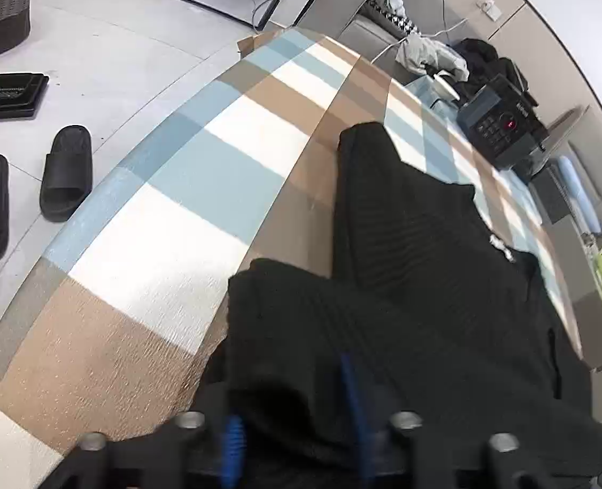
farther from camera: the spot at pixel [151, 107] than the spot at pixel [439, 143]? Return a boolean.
True
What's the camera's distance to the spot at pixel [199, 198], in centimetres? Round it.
18 centimetres.
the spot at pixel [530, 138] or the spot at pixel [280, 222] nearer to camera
The spot at pixel [280, 222].
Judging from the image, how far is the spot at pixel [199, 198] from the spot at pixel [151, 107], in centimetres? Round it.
92 centimetres.
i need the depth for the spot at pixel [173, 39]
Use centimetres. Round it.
116 centimetres.
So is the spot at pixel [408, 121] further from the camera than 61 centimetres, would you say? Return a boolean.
False
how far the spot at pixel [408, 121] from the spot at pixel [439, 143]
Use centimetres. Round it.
7 centimetres.
